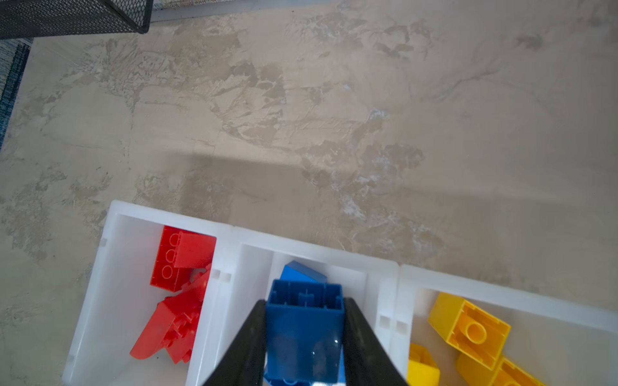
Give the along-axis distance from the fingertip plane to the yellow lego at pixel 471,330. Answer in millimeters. Approximately 37 millimeters
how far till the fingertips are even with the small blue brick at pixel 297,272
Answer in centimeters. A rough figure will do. Approximately 8 centimeters
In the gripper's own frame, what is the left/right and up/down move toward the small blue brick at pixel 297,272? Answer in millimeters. Left: 6 millimeters; down: 62 millimeters
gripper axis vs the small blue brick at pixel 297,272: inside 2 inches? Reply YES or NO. NO
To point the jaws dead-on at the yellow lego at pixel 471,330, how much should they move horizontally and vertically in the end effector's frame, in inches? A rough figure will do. Right: 5 inches; down: 3 inches
